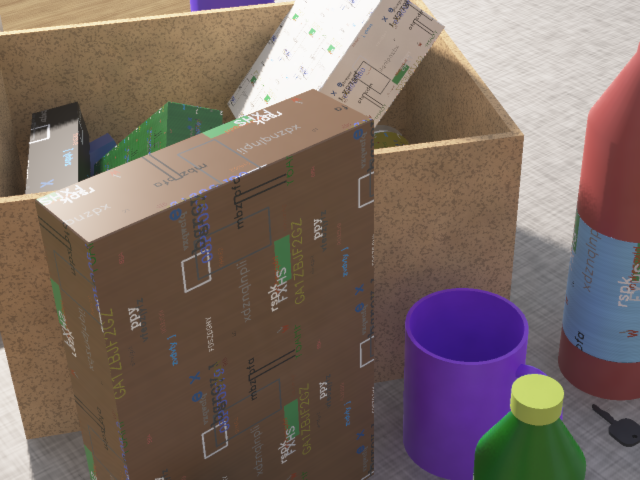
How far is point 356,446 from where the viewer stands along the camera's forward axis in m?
0.813

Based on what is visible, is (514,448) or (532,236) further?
(532,236)

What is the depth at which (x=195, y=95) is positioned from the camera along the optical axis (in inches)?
42.33

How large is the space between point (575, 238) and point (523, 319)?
9.4 cm

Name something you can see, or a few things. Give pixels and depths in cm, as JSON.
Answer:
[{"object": "key", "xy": [621, 428], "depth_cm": 87.5}, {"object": "mug", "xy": [459, 389], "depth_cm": 78.7}]

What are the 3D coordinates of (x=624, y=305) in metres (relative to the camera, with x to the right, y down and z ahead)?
(0.233, 0.050, 0.853)

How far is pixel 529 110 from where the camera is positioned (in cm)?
132.3

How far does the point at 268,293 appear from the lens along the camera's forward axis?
678mm

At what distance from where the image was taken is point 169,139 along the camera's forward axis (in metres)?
0.842

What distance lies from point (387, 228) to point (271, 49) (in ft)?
0.887

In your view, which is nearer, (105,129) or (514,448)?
(514,448)

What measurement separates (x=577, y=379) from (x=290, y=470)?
10.89 inches

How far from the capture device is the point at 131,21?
3.349 ft

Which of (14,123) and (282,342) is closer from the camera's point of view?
(282,342)

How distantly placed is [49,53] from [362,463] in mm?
479

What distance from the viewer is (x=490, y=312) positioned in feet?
2.781

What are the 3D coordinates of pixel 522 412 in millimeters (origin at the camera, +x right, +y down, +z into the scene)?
(117, 100, 643)

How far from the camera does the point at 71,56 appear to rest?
3.370 ft
